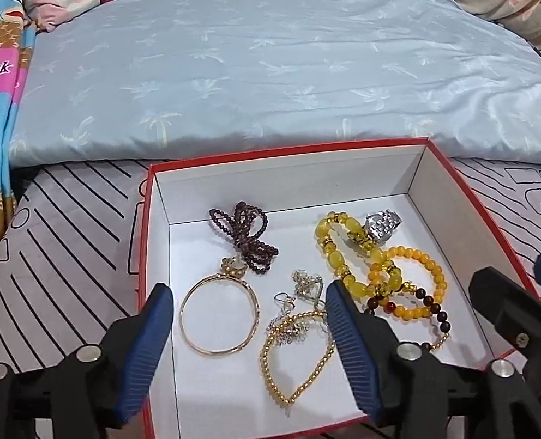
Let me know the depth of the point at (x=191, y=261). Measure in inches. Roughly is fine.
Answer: 10 in
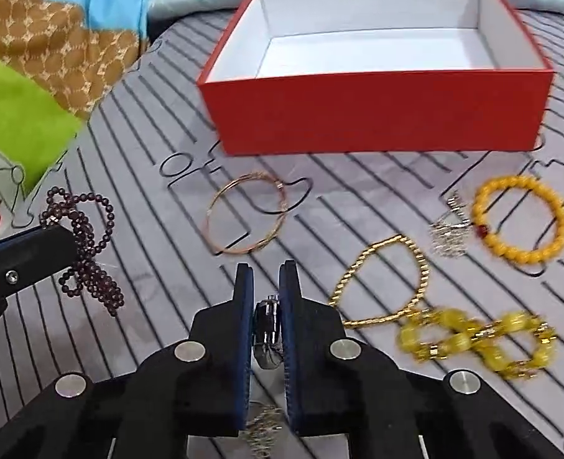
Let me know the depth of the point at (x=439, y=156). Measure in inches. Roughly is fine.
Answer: 9 in
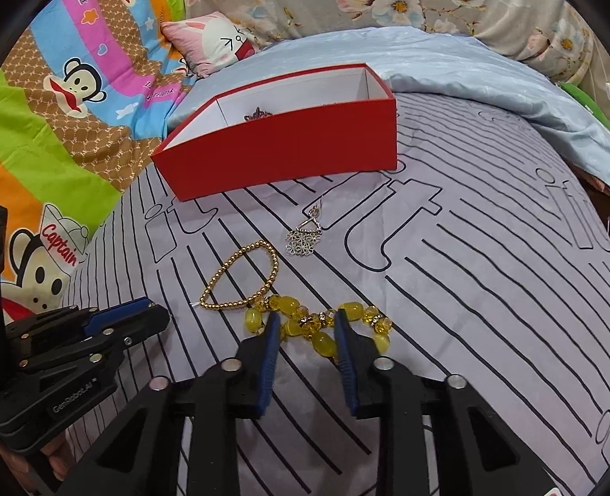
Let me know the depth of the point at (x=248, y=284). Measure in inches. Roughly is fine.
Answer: 6 in
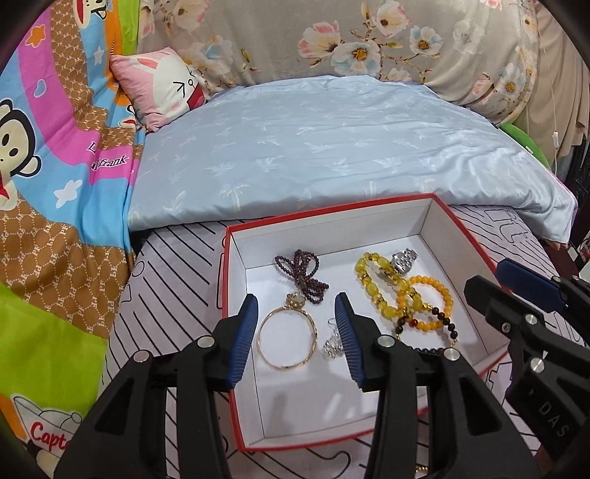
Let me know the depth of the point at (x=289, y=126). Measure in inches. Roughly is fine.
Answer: 17 in
